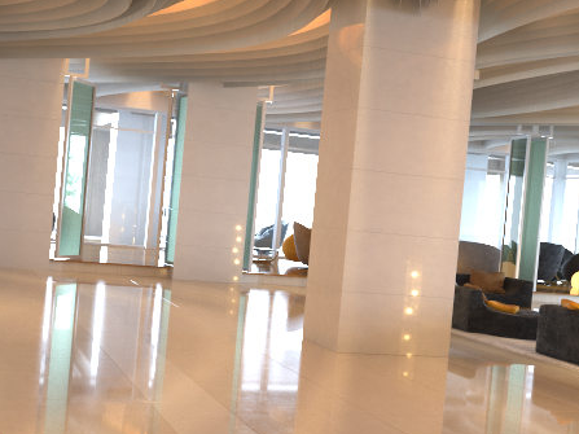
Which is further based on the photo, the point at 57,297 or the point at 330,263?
the point at 57,297

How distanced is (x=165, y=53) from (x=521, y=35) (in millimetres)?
5879

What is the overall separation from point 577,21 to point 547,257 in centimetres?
1478

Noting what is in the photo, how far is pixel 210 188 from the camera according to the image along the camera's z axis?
2107 cm

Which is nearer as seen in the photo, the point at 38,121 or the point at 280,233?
the point at 38,121

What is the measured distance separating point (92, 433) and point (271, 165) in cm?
2261

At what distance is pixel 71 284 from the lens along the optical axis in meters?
17.9

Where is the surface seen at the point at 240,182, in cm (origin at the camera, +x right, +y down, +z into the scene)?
(-87, -63, 2121)

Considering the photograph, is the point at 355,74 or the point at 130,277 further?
the point at 130,277

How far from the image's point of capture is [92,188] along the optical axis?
28.1 metres

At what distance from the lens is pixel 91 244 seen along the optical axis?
2811 centimetres

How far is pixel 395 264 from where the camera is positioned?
38.8ft

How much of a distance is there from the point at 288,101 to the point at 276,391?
1605 cm

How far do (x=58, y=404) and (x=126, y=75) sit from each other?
14462 millimetres

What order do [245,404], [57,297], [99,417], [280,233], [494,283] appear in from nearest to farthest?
[99,417] < [245,404] < [57,297] < [494,283] < [280,233]

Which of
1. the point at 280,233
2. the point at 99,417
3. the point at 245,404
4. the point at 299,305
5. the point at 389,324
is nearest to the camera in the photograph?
the point at 99,417

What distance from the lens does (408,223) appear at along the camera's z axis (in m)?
11.9

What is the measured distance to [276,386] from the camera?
9.10m

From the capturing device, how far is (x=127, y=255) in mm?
24017

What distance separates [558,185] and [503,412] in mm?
23528

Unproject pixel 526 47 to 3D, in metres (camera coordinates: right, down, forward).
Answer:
(2.82, -2.03, 13.56)

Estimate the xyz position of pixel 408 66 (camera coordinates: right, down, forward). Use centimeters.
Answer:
(123, -155, 1181)

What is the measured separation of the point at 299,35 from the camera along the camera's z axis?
16889 millimetres
